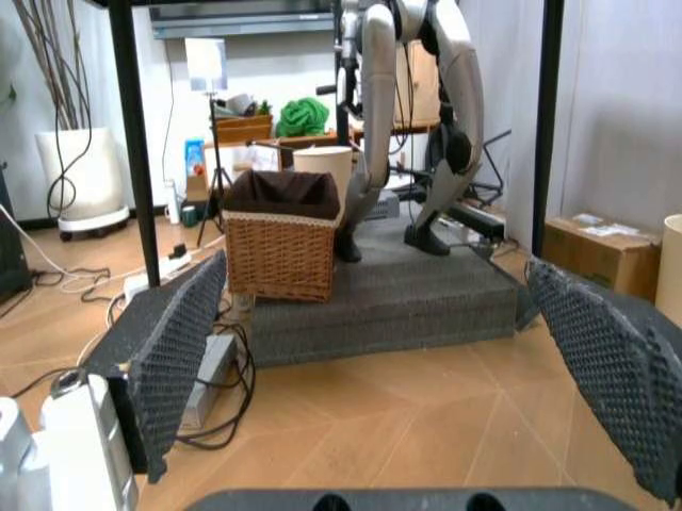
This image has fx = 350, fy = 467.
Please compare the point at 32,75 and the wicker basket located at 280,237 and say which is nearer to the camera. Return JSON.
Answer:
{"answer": "wicker basket located at 280,237"}
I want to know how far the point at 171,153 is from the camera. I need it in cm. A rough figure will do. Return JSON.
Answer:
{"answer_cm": 248}
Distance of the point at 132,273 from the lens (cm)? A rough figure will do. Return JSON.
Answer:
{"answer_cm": 162}
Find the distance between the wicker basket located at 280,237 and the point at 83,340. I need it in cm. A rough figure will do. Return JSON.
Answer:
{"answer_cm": 77}
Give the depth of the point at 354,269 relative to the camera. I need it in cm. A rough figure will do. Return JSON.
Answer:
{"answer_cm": 117}
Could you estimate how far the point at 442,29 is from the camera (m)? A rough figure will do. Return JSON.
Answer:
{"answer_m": 1.05}
